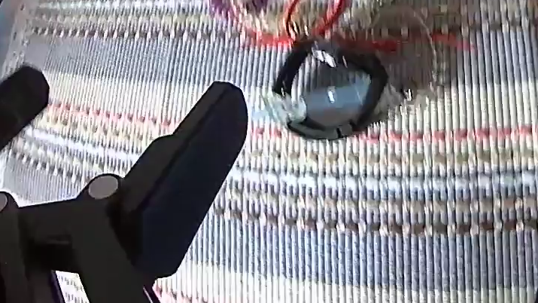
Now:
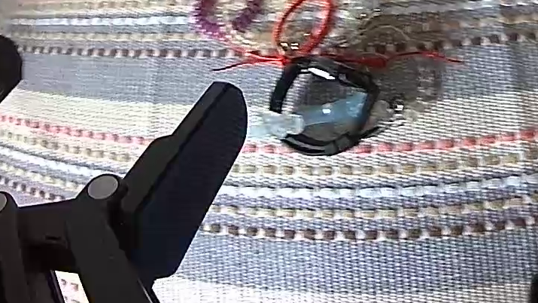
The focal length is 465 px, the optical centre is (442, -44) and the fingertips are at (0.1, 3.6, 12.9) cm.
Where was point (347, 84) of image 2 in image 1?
[352, 68]
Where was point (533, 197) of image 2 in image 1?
out of view
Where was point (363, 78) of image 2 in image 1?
[370, 63]
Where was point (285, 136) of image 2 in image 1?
[288, 122]
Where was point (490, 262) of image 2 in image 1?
[497, 264]
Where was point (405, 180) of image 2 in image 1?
[412, 171]
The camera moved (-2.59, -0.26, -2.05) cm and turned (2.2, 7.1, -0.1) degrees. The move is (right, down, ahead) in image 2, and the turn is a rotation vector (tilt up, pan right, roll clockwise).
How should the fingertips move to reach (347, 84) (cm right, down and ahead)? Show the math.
In image 1: (352, 68)
Lens distortion: small
Corrected for the turn = (352, 68) rotated by (-2.2, -7.1, 0.1) degrees = (289, 91)
Disparity in x = 289 - 347 = -58 px
Pixels from centre = 289 - 442 = -153 px
Depth = (focal length · move right - pixels from centre · move ahead) / disparity = (465 · (-2.59) - (-153) · (-2.05)) / (-58) = (-1204.35 - 313.65) / (-58) = -1518 / (-58) = 26.2 cm
Right of the camera ≈ -5.6 cm
Down from the camera ≈ 7.5 cm
Offset = (right, down, depth) - fingertips = (-5.6, 7.5, 26.2) - (0.1, 3.6, 12.9) = (-5.7, 3.9, 13.3) cm
If I closed now, would that point be between the fingertips? no
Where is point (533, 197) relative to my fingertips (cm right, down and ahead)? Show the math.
In image 1: out of view, so can't triangulate
Depth by eye ≈ 26.1 cm
Right of the camera ≈ 5.7 cm
Down from the camera ≈ 15.2 cm
Offset = (right, down, depth) - fingertips = (5.7, 15.2, 26.1) - (0.1, 3.6, 12.9) = (5.6, 11.6, 13.2) cm
If I closed now, would that point be between the fingertips? no
